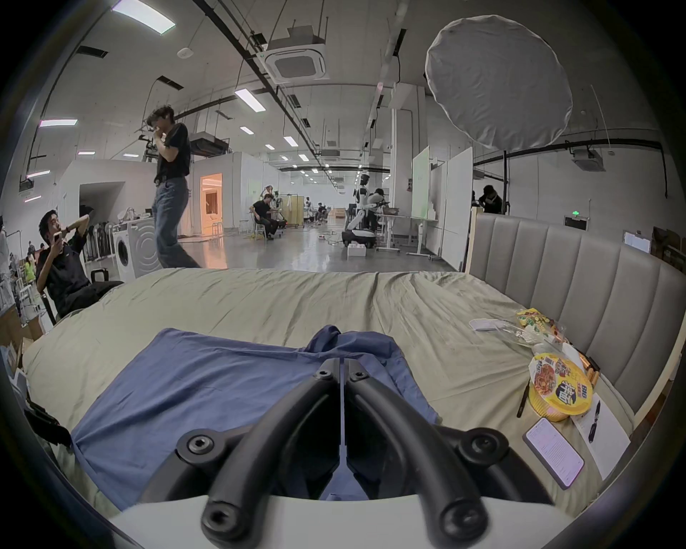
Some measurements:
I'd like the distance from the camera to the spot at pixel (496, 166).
6.142 m
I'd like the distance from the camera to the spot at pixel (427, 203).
3.385 m
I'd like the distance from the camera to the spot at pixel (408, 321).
0.566 m
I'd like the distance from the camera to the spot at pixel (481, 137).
0.807 m
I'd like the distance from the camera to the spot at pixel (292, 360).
0.386 m
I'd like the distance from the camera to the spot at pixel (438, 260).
3.483 m
